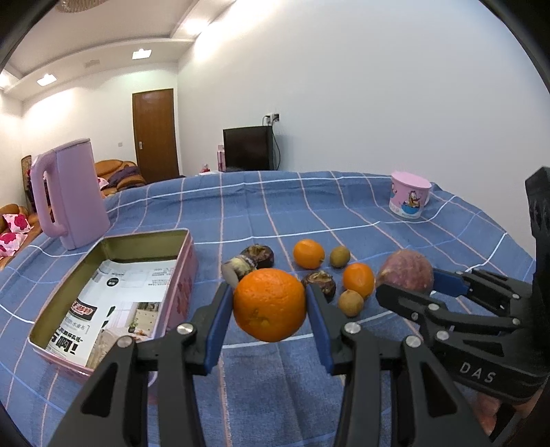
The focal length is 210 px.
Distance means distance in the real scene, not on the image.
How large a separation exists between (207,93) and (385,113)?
2.47 metres

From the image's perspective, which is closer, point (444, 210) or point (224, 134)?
point (444, 210)

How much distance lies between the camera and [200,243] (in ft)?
1.01

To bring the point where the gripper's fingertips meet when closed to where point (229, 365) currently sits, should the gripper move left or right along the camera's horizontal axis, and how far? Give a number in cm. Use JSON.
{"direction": "left", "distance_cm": 3.1}

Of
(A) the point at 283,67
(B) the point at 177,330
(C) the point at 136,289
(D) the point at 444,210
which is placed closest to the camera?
(B) the point at 177,330

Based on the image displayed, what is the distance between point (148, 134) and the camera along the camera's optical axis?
3.29 meters

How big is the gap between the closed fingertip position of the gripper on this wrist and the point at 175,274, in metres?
0.10

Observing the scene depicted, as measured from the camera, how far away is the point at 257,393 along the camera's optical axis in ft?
0.39

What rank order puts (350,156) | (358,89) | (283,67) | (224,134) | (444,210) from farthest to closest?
(224,134) > (283,67) > (350,156) > (358,89) > (444,210)

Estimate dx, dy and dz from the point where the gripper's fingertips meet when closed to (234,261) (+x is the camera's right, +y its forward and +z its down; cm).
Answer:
(-3.6, 8.7, -0.7)

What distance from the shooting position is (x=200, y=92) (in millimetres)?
2519

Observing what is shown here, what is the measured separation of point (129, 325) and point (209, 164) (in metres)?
3.03

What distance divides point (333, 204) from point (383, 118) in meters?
0.90

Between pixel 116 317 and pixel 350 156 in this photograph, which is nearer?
pixel 116 317

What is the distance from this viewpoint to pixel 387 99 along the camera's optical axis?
2.745 feet

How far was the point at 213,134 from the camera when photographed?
254.7 cm

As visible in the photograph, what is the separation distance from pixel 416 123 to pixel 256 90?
4.808 feet

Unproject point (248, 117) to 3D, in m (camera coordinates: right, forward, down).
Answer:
(-0.204, 1.857, -1.178)

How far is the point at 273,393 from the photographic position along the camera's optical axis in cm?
11.8

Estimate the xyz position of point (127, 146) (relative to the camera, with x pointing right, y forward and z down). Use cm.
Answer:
(-271.8, 308.3, -169.2)

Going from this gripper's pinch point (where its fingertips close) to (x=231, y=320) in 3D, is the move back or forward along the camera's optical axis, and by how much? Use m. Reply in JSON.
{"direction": "forward", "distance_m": 0.050}

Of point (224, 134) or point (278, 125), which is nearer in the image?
point (278, 125)

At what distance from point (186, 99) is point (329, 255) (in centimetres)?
395.3

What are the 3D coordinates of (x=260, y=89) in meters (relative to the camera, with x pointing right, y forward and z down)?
(-0.084, 1.599, -1.335)

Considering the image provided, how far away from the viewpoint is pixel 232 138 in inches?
75.54

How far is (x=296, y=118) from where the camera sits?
4.674 feet

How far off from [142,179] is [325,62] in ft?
9.66
